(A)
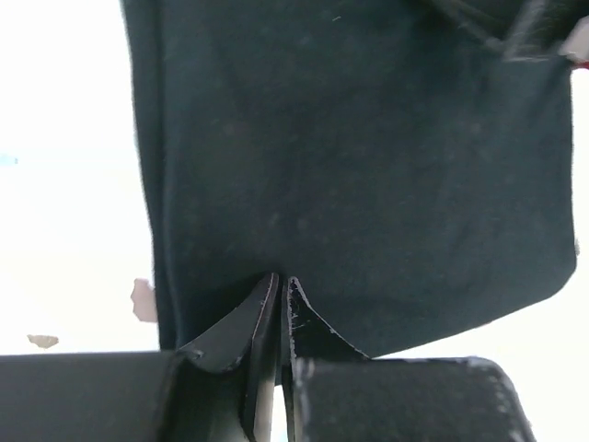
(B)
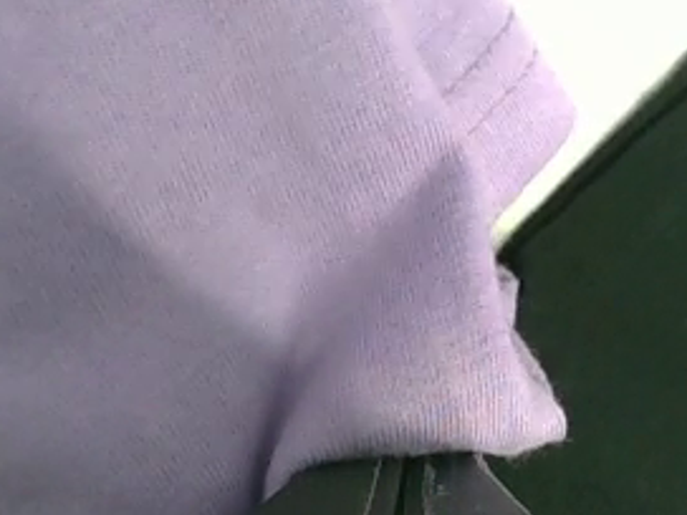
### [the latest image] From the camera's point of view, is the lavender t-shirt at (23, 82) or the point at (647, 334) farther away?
point at (647, 334)

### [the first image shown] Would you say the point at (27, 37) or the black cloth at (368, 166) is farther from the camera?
black cloth at (368, 166)

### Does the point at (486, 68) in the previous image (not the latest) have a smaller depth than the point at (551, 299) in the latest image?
No.

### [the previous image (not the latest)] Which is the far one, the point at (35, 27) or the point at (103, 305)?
point at (103, 305)

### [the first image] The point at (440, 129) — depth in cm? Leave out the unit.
18.6

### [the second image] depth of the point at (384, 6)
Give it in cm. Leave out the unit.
12.4

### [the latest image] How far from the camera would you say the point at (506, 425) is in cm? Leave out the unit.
12.3

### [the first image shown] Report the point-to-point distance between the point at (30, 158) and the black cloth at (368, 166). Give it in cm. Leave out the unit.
13.2

